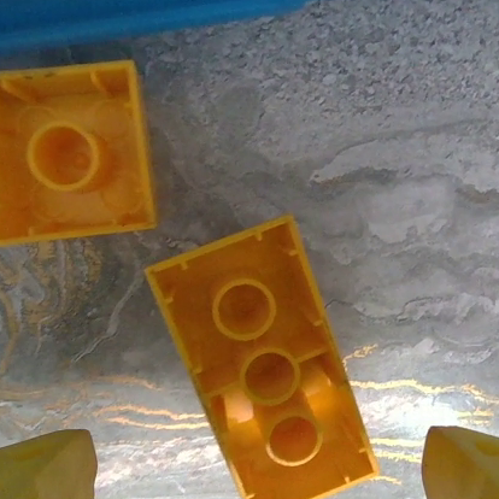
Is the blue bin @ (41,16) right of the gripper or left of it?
My answer: left.
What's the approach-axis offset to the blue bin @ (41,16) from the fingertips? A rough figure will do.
Looks like 2 cm.
